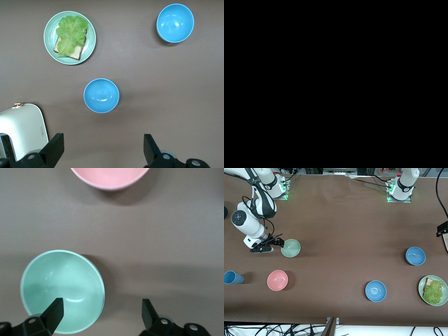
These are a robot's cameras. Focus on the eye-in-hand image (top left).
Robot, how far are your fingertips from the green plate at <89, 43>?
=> I'd put it at 443 mm.
